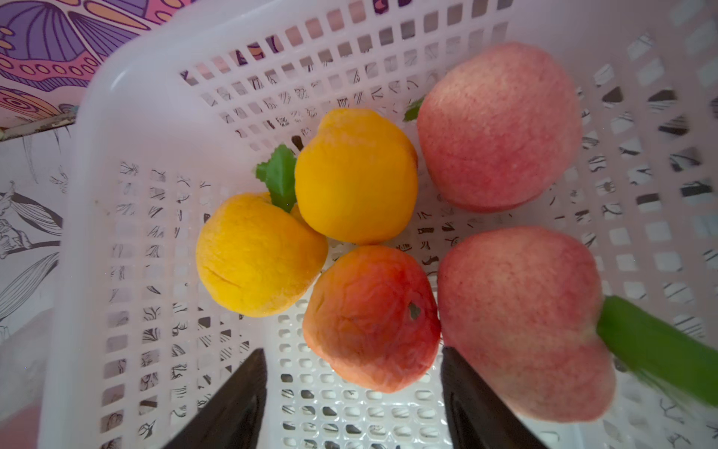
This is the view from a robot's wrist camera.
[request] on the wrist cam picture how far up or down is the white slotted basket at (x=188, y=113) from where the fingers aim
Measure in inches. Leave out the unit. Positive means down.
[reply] -2.9
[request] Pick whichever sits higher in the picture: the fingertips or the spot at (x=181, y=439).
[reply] the fingertips
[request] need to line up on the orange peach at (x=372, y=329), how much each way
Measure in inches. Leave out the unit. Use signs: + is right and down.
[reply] (+0.3, +0.0)
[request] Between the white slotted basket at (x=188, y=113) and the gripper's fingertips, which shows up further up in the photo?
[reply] the white slotted basket at (x=188, y=113)
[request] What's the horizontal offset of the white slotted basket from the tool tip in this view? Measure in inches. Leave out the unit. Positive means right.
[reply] -3.9
